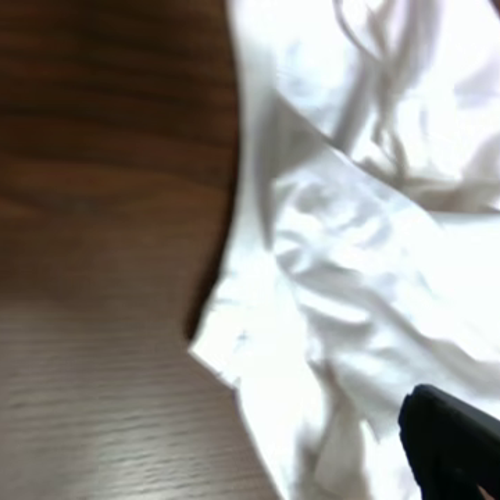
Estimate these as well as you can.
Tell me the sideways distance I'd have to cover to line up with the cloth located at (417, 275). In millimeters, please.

93 to the right

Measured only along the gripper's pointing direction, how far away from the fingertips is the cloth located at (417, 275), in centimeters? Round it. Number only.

9

